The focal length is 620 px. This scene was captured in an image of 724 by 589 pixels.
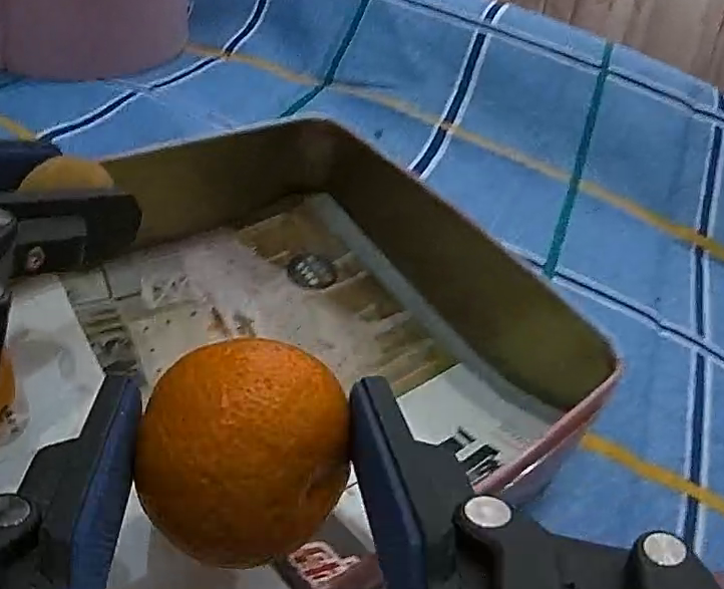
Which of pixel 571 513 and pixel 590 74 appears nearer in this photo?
pixel 571 513

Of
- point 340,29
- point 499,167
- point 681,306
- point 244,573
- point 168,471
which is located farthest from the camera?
point 340,29

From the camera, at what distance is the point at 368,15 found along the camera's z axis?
14.05 inches

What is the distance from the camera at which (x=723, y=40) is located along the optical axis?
182.5 cm

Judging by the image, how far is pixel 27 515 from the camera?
70 millimetres

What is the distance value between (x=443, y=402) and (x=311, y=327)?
51mm

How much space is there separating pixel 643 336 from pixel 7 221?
0.759 ft

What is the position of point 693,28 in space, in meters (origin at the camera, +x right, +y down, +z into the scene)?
(1.134, -0.811, 1.678)

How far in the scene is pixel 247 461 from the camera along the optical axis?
0.10 m

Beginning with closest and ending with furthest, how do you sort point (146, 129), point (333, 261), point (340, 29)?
point (333, 261) → point (146, 129) → point (340, 29)

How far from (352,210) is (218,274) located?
5.9 cm

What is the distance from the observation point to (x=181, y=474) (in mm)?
99

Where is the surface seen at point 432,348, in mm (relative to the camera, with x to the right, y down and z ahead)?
(25, 19, 211)

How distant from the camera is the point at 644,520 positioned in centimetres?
17.4

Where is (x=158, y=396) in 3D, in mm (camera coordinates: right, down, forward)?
(-37, 19, 108)

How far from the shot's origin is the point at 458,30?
345 millimetres

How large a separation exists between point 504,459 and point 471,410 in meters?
0.02

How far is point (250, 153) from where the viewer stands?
0.22 m

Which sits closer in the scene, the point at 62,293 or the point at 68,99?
the point at 62,293

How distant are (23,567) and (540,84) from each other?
1.114 ft

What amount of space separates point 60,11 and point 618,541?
36.5 cm

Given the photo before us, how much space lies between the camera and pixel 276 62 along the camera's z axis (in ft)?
1.19

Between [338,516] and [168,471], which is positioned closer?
[168,471]
